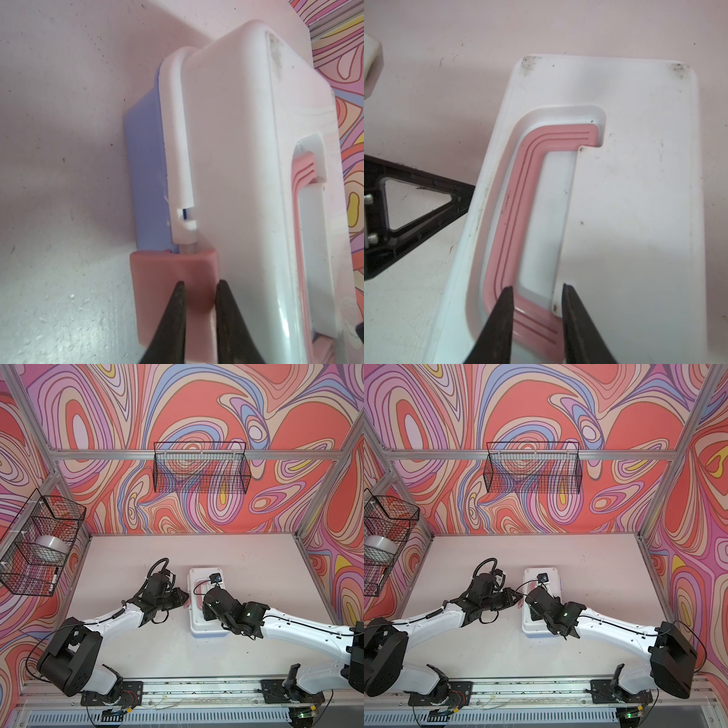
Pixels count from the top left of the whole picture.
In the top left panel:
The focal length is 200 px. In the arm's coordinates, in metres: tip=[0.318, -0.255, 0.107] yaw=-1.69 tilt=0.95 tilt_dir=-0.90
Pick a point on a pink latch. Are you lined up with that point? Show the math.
Pink latch: pixel (157, 271)
Going straight down, the gripper lands at: (198, 296)
Offset right in the image ≈ -0.008 m
Offset up in the image ≈ 0.008 m
Image right, in the arm's axes = (cos(yaw), sin(yaw)) = (cos(-1.69), sin(-1.69)) = (-0.119, -0.993)
Image up, in the arm's axes = (-sin(yaw), cos(yaw)) = (0.993, -0.119)
Move = offset right × image right + offset up × image up = -0.008 × (-0.119, -0.993) + 0.008 × (0.993, -0.119) = (0.009, 0.007) m
Target = tip + move = (0.318, -0.255) + (0.009, 0.007) = (0.327, -0.248) m
Length of the move = √(0.009² + 0.007²) = 0.011 m
Lined up (within 0.02 m)? 0.011 < 0.02, so yes
